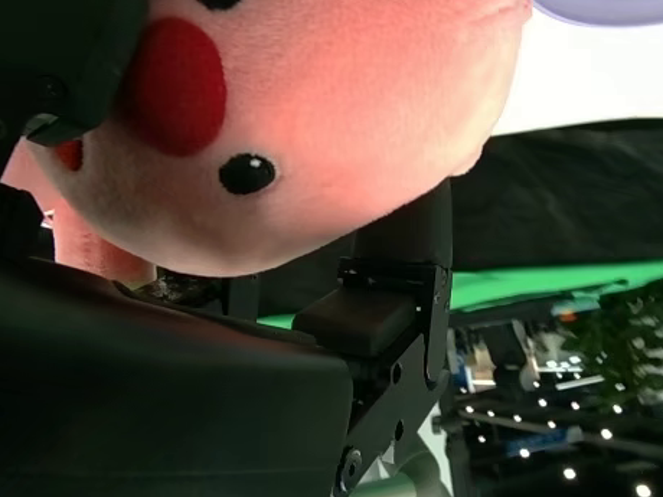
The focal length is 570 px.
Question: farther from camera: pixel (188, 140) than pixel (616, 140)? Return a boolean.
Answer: False

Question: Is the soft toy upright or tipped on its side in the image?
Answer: It appears tipped on its side.

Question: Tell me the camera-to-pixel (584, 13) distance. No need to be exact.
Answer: Roughly 0.24 meters.

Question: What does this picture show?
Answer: A pink plush toy with a red nose and black eyes is seen close up beside black robot gripper parts, with a dark area and small lights in the background.

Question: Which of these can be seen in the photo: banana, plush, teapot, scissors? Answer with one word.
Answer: Plush

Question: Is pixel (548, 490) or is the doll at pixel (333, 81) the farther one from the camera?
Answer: Pixel (548, 490) sits farther back.

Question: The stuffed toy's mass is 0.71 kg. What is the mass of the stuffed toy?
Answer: 0.71 kg

